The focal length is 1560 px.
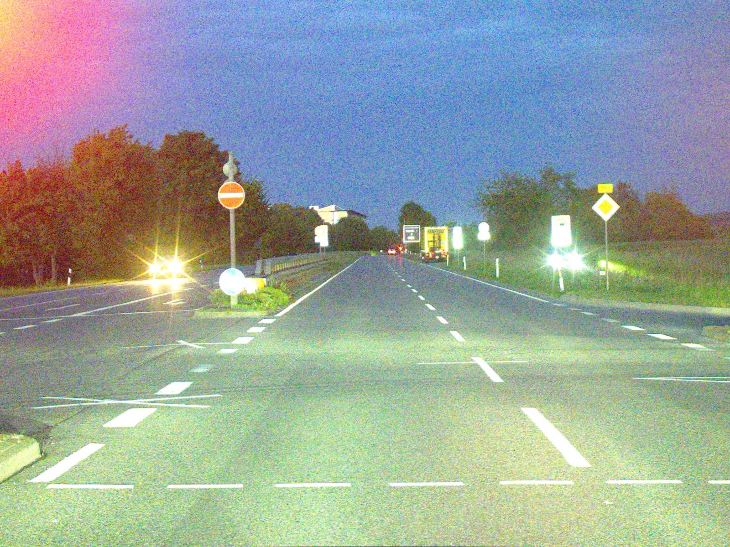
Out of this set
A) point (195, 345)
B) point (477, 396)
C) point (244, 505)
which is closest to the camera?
point (244, 505)

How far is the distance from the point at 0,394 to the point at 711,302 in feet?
78.6

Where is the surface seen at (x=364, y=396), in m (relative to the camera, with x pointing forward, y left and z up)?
(16.14, 0.00, -1.26)

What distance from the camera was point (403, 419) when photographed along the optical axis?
13914mm

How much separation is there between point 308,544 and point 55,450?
4095mm

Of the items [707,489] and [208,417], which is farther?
[208,417]

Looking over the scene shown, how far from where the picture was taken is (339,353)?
893 inches

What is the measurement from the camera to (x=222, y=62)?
34.8 m

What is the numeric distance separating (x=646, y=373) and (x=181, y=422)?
292 inches

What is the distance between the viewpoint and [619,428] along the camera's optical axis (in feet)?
43.5

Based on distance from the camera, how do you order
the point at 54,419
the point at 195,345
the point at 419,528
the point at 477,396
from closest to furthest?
the point at 419,528, the point at 54,419, the point at 477,396, the point at 195,345

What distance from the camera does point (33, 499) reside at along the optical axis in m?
9.42

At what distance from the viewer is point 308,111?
3500 cm

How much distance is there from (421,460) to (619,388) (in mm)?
6393

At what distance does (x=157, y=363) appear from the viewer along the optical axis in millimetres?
20858

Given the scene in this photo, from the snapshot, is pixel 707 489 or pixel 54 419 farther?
pixel 54 419

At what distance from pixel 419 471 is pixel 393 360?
10.7 metres

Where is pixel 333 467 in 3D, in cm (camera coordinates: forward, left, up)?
(1097, 22, -135)

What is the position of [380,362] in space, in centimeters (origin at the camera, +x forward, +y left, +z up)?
(2084, -20, -118)

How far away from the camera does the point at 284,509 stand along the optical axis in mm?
9107

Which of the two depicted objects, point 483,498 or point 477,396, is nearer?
point 483,498

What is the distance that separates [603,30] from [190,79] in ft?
49.4

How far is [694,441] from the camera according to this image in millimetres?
12395
